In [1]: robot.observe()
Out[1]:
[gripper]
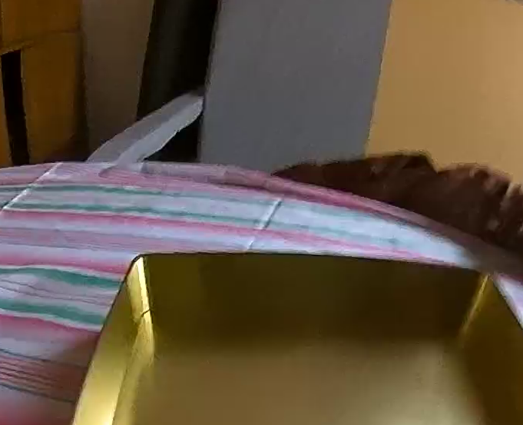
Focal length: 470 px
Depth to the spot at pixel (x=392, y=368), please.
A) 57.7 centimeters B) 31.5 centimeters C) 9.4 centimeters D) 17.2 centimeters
B
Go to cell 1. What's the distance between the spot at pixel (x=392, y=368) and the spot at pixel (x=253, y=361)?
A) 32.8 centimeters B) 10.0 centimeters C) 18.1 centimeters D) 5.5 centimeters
B
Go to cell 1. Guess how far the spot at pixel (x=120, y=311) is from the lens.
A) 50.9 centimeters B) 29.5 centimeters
B
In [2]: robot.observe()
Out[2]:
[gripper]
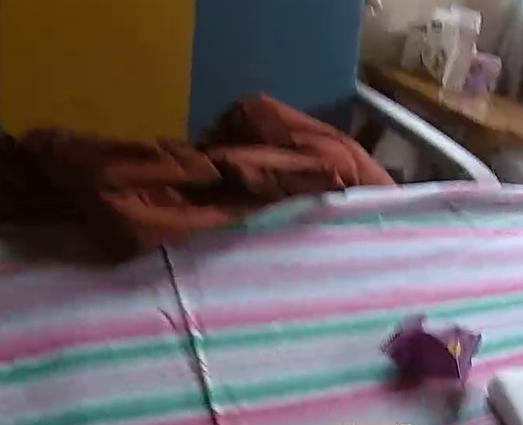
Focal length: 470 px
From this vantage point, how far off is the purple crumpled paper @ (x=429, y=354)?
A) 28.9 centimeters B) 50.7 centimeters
A
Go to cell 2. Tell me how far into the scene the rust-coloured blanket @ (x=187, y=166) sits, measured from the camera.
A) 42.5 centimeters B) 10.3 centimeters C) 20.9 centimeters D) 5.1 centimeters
A
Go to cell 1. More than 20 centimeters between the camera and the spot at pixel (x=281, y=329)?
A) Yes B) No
A
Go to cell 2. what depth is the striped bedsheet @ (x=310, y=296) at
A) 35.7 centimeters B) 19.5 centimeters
A
